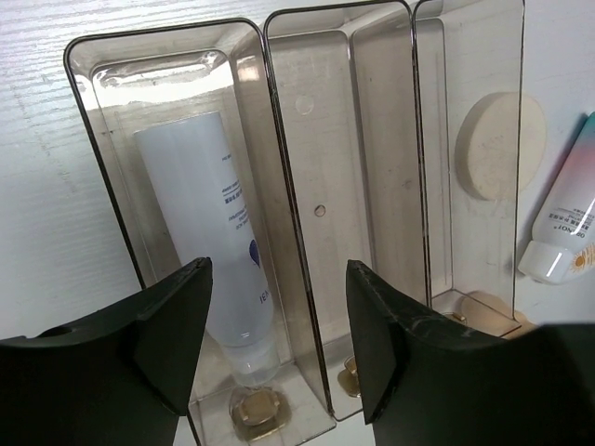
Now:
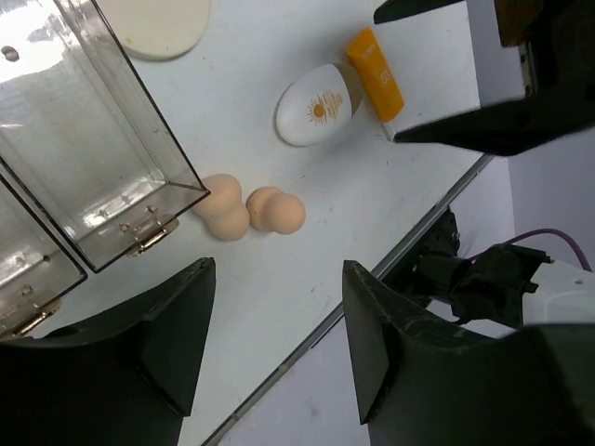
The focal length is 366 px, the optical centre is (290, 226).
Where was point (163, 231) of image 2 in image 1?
hidden
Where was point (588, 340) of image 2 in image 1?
on the gripper
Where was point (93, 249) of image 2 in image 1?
hidden
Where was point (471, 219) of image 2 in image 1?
out of view
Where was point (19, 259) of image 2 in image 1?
hidden
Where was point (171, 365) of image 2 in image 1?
on the gripper
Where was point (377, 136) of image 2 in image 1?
out of view
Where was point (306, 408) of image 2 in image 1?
out of view
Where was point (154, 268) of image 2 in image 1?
hidden
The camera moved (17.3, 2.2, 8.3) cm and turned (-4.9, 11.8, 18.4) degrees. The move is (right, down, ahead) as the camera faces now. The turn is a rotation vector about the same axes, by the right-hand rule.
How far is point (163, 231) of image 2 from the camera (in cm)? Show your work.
Same point in image 1: hidden, so can't triangulate
Depth ~ 23.0 cm
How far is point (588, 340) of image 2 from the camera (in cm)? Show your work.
Same point in image 1: it moves with the camera, so can't triangulate
Depth ~ 3.3 cm
